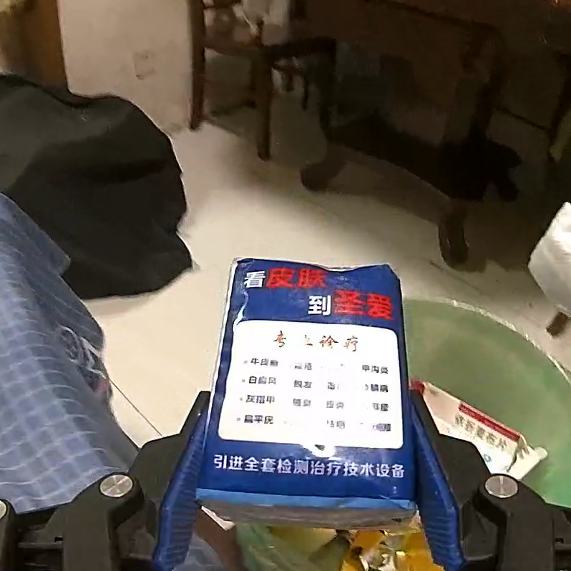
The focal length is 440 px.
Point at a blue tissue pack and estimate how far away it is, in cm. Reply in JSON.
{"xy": [318, 384], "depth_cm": 10.3}
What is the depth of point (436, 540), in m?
0.077
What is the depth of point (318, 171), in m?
1.321
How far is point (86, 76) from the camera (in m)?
1.215
